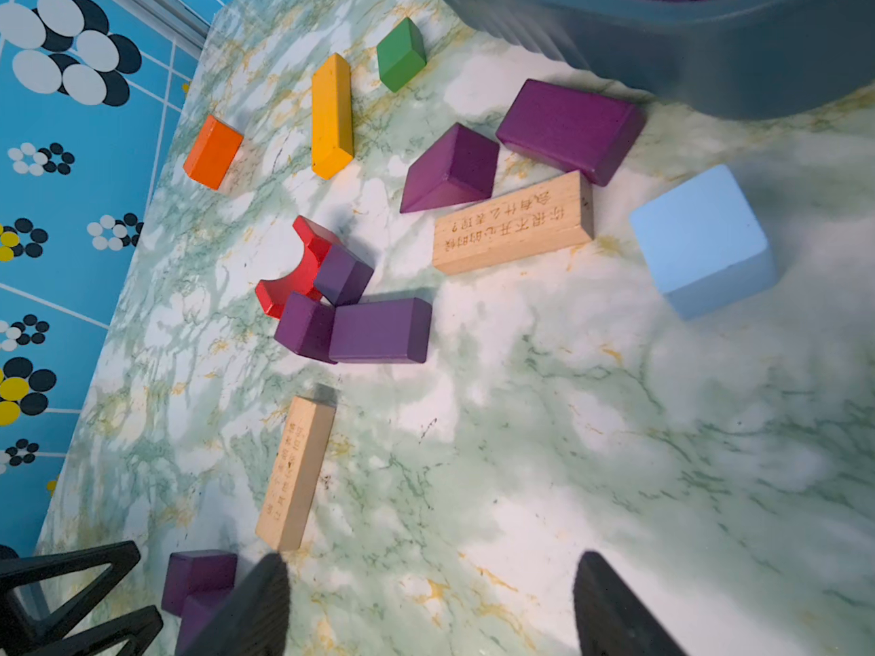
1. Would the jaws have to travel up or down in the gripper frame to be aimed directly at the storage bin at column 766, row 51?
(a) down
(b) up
b
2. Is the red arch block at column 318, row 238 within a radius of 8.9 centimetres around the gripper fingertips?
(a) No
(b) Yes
a
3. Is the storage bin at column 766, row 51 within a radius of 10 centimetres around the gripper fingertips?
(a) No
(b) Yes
a
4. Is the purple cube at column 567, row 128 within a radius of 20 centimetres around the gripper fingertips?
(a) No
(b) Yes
b
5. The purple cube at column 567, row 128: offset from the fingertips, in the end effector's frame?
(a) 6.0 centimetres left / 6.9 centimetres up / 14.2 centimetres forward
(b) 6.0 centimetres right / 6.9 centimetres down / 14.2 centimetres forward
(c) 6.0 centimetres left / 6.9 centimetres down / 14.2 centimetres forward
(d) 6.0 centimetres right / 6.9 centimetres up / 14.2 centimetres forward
d
